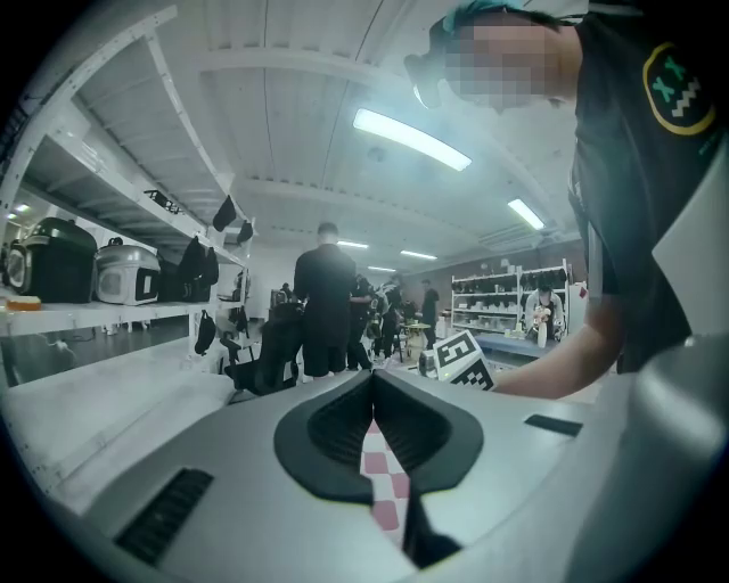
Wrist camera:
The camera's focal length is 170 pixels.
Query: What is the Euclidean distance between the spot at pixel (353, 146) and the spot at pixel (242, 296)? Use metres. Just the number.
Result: 2.13
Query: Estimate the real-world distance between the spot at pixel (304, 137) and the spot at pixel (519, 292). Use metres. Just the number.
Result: 4.62
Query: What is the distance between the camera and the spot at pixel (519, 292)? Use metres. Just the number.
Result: 2.98
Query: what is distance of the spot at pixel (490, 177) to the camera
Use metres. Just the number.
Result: 1.82
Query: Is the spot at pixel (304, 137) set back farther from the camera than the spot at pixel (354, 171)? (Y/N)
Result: N.
